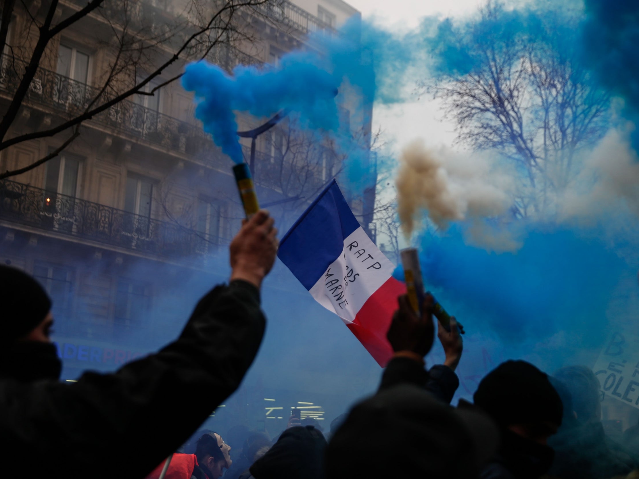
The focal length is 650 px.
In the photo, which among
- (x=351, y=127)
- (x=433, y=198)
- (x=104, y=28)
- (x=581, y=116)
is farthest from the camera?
(x=104, y=28)

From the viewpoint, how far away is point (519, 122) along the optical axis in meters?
8.24

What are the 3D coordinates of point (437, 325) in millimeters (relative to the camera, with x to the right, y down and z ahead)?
(617, 449, 3407)

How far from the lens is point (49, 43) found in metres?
12.3

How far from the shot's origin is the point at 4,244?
12194mm

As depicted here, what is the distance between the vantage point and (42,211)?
41.8 ft

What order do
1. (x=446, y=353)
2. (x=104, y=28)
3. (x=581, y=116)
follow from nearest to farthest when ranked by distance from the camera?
(x=446, y=353) < (x=581, y=116) < (x=104, y=28)

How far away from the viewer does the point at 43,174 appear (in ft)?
42.6

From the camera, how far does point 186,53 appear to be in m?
12.4

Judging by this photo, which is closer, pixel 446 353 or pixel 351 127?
pixel 446 353

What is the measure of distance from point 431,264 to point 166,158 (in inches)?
365

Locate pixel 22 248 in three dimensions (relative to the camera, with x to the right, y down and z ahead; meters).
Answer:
(-5.63, 0.16, 12.45)

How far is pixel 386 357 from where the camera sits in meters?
4.31

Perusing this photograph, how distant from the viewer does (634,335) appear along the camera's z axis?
559 cm

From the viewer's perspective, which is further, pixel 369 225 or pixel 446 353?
pixel 369 225

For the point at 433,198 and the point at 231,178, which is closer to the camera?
the point at 433,198

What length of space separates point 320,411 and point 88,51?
371 inches

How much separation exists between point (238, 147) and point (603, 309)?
4.29 m

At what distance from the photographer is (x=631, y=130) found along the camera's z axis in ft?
15.6

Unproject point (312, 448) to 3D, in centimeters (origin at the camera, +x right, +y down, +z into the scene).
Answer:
(-4, 104, 327)

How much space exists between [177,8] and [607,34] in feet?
30.0

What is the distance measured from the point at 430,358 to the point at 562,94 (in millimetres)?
3473

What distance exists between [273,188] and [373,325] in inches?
320
